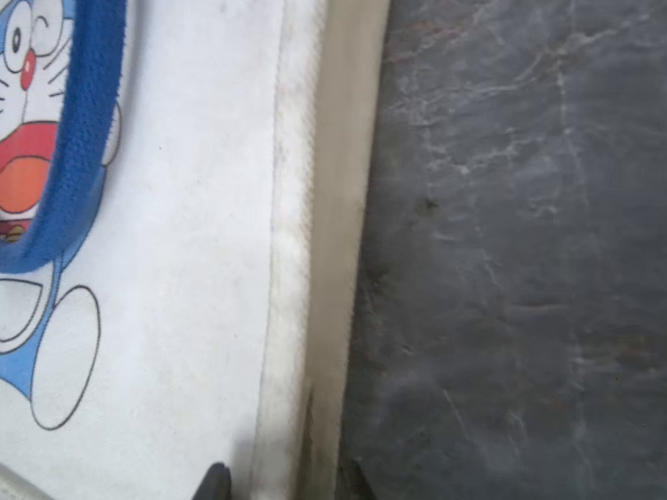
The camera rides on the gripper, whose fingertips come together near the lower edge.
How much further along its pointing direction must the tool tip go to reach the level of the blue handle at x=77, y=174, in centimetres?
4.9 cm along the approach axis.
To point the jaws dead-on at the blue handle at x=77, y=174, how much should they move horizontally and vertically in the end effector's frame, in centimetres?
Go 5.9 cm to the left and 5.9 cm up.
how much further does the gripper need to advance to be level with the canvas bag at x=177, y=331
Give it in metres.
0.030 m from the fingertips.
